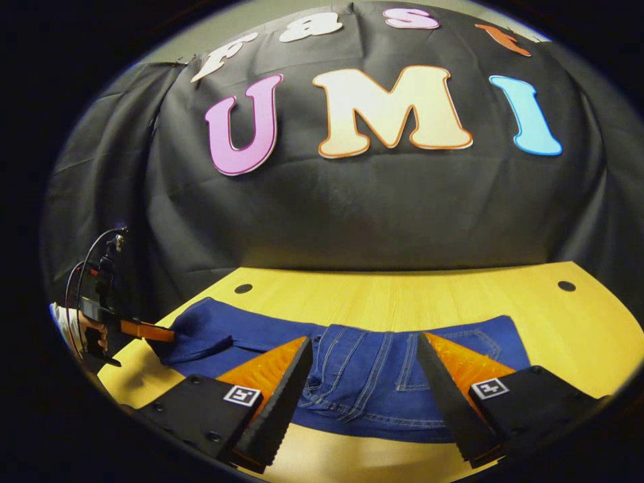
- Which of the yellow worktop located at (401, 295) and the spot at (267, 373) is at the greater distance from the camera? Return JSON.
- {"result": "yellow worktop located at (401, 295)"}
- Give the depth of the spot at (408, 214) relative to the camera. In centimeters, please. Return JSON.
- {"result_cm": 46.3}
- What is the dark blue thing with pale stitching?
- a pair of jeans
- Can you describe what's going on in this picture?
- A gripper with black and orange jaws is held over a pair of blue jeans on a light wooden table, with another gripper at the left and colourful letters reading "Fast UMI" on a black cloth behind.
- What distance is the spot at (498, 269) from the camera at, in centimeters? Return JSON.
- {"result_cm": 42.1}
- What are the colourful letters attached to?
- a black cloth backdrop
